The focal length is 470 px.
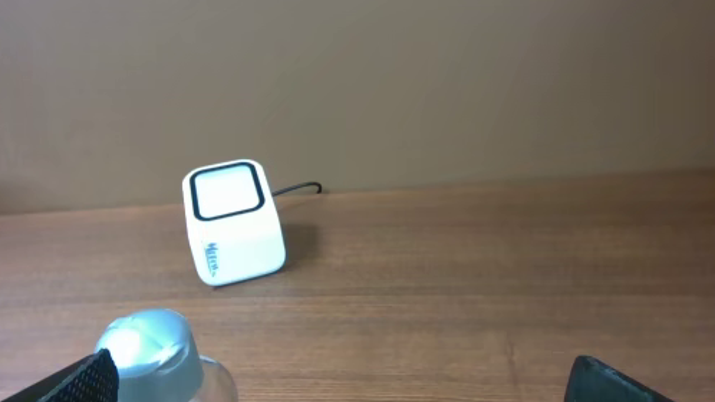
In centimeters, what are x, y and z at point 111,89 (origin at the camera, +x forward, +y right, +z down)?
(60.5, -32.6, -14.7)

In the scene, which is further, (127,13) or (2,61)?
(2,61)

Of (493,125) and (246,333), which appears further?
(493,125)

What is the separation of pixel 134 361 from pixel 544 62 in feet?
1.785

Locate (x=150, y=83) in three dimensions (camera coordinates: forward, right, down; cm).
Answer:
(59.7, -27.0, -15.2)

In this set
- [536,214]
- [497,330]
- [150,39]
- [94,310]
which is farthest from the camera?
[150,39]

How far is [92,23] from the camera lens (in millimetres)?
568

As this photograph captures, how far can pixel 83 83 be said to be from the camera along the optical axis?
0.603 meters

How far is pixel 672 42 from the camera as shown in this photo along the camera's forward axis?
53.3cm

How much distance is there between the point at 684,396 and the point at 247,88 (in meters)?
0.528

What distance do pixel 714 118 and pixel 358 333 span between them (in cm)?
51.1

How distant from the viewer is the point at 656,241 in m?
0.459

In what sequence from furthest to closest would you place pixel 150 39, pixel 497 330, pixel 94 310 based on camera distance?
pixel 150 39
pixel 94 310
pixel 497 330

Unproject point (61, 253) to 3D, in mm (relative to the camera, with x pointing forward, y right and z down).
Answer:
(561, -368, 65)

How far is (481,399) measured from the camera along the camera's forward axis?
0.310 m

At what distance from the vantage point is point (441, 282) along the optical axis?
17.07 inches

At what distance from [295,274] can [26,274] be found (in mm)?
324

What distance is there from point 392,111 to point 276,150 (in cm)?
16.4

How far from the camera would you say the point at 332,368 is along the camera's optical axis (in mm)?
349

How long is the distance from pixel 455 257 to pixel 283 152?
282mm

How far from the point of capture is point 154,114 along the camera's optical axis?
2.021 ft

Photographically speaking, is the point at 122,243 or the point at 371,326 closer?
the point at 371,326

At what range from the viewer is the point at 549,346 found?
348mm
